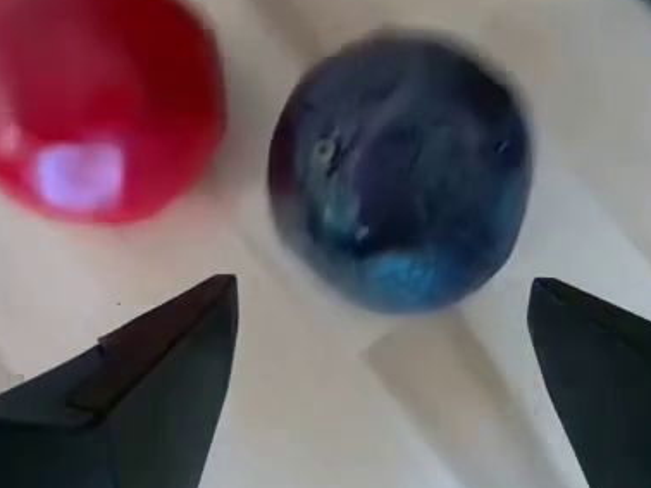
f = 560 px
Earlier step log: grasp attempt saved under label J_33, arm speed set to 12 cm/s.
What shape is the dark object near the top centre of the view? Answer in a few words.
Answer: Round, roughly a ball
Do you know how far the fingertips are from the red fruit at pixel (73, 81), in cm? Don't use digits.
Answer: eight centimetres
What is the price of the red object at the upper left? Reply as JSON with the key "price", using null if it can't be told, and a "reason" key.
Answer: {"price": null, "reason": "The photo doesn't show what it costs."}
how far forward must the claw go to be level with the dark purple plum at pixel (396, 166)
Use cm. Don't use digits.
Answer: one centimetre
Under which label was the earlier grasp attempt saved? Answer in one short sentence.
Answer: The grasp attempt was saved under label J_33.
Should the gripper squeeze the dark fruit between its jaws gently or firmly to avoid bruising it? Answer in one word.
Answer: Gently
